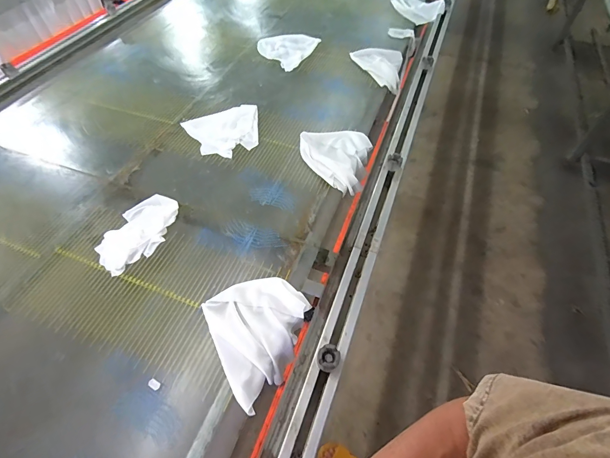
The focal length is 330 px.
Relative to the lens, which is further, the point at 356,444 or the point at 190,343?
the point at 356,444

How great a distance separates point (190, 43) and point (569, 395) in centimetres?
147.4

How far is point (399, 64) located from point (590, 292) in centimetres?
129.0

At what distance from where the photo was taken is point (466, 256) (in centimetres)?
156.9

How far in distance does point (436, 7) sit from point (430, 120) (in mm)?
838

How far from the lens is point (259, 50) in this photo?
121.2 cm

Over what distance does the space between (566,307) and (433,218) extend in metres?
0.68

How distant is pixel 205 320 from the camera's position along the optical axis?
61.9 cm

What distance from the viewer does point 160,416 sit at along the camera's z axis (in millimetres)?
539

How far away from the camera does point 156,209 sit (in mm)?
769

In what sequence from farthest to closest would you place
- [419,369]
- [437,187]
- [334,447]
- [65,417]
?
[437,187] > [419,369] > [334,447] > [65,417]

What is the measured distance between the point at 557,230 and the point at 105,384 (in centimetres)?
202.8

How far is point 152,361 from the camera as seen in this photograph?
0.58m

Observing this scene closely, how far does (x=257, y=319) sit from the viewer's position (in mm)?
618

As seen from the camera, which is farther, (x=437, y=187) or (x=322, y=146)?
(x=437, y=187)

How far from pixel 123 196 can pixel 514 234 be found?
1776 millimetres

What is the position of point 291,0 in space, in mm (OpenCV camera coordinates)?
(-59, -1035, 1493)

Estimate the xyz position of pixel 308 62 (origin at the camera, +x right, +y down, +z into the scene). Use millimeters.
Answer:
(13, -587, 1160)

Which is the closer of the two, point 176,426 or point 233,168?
point 176,426

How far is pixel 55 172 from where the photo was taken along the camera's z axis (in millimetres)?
873

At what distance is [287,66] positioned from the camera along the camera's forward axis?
114.2 centimetres

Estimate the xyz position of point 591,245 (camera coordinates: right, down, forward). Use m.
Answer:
(1.340, 0.075, 1.542)

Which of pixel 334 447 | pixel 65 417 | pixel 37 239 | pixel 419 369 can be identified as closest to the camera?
pixel 65 417
